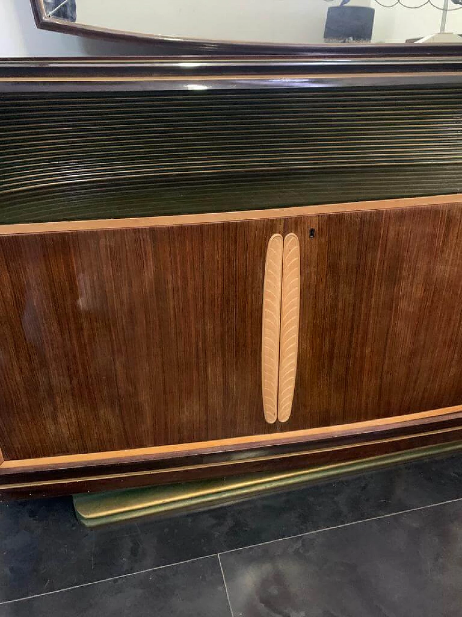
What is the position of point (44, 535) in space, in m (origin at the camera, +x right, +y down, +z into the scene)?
(-0.33, 0.40, 0.83)

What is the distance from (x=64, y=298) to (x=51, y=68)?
0.27m

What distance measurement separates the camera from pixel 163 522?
0.85 metres

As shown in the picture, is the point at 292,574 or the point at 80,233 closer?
the point at 80,233

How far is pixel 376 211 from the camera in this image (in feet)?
2.13

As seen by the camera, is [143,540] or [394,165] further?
[143,540]

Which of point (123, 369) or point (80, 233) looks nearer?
point (80, 233)

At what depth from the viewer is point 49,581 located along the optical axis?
0.75 meters

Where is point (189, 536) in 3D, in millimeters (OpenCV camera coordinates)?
(-73, 397, 824)

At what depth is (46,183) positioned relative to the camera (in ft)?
1.86

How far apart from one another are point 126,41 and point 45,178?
0.32 metres

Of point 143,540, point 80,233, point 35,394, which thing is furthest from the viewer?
point 143,540

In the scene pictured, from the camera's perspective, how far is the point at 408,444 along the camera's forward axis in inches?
34.6

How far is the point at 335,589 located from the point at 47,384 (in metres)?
0.55

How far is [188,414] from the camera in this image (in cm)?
76

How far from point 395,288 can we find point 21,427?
0.61m

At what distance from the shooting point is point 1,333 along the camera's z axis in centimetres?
64

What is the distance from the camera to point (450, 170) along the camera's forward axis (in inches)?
26.0

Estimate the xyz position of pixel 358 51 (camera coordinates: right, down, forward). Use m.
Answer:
(0.16, -0.33, 0.60)

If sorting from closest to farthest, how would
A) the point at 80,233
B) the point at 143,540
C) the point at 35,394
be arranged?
the point at 80,233 → the point at 35,394 → the point at 143,540

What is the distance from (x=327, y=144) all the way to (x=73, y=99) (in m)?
0.32

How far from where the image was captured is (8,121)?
0.53 m

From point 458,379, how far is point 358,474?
27 cm
